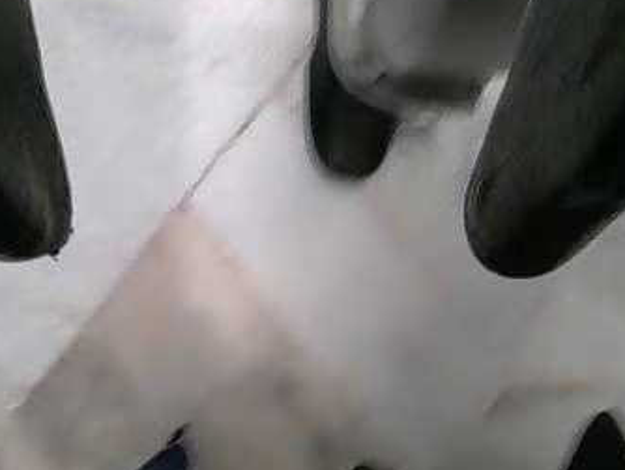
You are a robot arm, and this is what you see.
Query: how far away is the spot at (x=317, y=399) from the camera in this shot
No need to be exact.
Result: 61 cm.
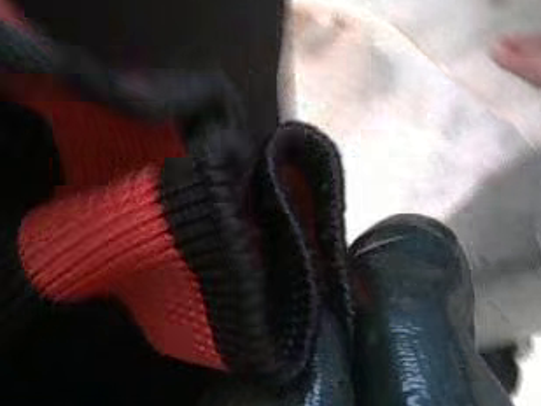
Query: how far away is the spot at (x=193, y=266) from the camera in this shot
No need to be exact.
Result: 6 cm.
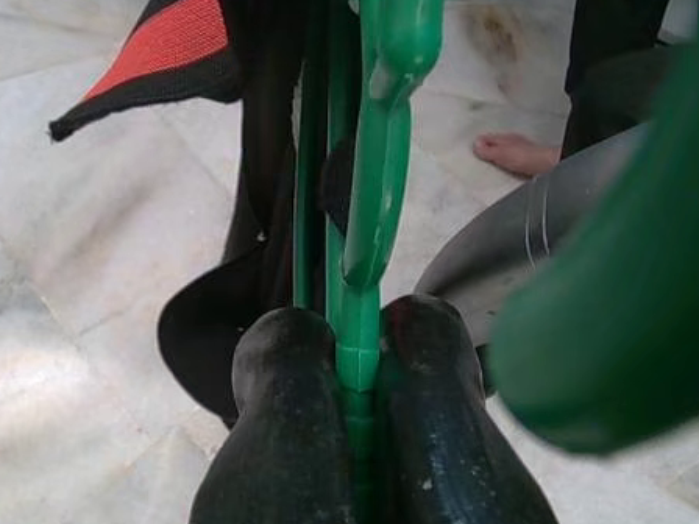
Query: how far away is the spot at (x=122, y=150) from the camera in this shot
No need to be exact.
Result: 101 cm.
